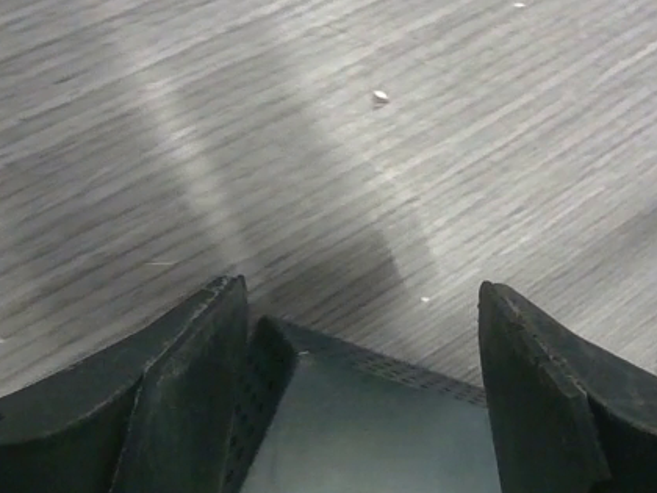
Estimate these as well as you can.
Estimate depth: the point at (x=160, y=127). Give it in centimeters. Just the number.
13.9
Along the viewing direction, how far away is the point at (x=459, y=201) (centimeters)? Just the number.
16.9
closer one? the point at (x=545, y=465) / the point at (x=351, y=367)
point at (x=545, y=465)
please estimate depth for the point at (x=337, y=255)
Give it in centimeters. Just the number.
16.0
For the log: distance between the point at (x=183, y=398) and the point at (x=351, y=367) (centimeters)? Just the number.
4.9
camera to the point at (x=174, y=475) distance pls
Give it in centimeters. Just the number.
10.0
